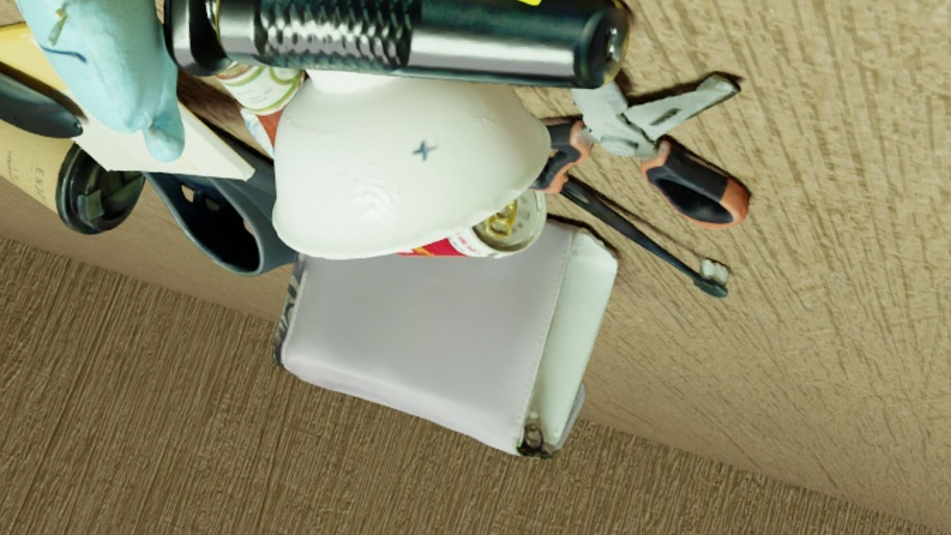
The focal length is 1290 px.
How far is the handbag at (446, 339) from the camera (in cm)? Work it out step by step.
Endpoints: (276, 336), (596, 336)
True span ~ 21.0 cm
Apparent span = 596 - 276 = 320 px
Depth = focal length * true span / apparent span = 1290 * 21.0 / 320 = 84.7 cm
